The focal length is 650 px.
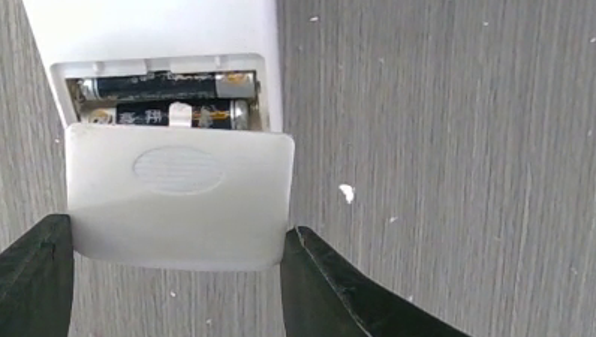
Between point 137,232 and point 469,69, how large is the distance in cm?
21.3

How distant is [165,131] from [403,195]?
0.21m

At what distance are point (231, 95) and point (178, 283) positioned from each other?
0.18 meters

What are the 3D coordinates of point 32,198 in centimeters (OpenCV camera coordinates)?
(-12.1, 1.4, 28.0)

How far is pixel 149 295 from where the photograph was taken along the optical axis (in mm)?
308

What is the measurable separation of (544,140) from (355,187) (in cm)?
9.4

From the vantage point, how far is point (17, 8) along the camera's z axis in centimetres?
25.5

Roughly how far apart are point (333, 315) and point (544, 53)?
0.26 meters

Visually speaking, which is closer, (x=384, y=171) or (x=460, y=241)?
(x=384, y=171)

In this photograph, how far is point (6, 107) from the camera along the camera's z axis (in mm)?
265

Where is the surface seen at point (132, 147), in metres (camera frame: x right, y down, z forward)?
(-0.035, -0.004, 0.132)

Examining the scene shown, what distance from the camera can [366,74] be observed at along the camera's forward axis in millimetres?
299

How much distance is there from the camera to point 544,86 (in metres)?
0.32

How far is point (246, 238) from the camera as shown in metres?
0.14

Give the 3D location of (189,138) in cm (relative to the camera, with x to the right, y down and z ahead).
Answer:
(-2.3, -0.6, 13.2)

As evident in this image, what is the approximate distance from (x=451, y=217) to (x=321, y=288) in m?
0.24

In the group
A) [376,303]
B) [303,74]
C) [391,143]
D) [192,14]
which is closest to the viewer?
[376,303]

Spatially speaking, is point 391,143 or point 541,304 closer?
point 391,143

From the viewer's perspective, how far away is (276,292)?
323 mm

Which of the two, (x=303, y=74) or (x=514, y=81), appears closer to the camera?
(x=303, y=74)

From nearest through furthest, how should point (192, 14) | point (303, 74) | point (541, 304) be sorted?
point (192, 14) < point (303, 74) < point (541, 304)

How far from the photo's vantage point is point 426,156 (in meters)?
0.32

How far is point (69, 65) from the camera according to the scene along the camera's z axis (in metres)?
0.14
